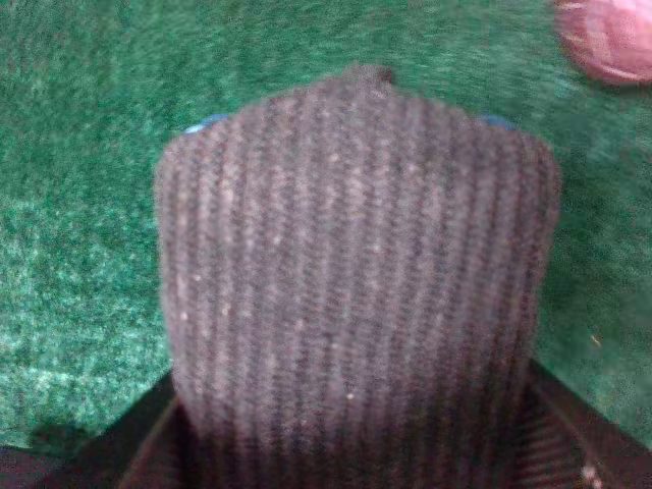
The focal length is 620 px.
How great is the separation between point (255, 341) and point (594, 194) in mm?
211

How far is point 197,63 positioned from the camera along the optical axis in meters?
0.23

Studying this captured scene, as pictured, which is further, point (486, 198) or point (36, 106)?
point (36, 106)

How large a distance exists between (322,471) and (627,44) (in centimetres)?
16.1

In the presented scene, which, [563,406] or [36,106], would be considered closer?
[563,406]

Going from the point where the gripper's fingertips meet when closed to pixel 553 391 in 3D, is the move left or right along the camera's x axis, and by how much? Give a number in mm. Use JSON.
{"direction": "right", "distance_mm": 33}

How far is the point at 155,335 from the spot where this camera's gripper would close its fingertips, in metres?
0.18

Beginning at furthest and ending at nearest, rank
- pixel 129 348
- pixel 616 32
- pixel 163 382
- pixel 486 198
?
1. pixel 129 348
2. pixel 616 32
3. pixel 163 382
4. pixel 486 198

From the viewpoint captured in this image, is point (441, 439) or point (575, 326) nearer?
point (441, 439)

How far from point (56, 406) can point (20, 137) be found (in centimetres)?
13.3

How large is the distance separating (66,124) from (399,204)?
197 mm

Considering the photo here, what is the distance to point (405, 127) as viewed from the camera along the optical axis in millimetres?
80

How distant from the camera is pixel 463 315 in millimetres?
86

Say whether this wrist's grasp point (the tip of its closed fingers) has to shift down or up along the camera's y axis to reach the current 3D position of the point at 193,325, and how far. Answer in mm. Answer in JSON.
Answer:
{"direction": "up", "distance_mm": 19}

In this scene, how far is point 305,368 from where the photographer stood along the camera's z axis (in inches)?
3.40

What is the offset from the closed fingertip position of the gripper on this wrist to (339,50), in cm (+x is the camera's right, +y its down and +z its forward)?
(0.0, -10.3, 10.4)

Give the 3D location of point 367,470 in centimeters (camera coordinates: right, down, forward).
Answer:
(0.5, 3.3, 9.4)

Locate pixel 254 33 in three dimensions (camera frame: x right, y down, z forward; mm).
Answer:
(-28, -78, 225)

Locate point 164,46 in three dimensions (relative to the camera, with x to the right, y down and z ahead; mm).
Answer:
(-61, -73, 226)

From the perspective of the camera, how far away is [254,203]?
3.10 inches

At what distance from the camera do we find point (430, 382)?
0.09 metres

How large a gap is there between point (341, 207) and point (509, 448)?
56 millimetres

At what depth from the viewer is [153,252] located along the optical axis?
0.861 ft

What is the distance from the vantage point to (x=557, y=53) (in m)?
0.23

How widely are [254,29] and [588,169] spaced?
0.465ft

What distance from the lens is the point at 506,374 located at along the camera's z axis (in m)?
0.09

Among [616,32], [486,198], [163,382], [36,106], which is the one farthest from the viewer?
[36,106]
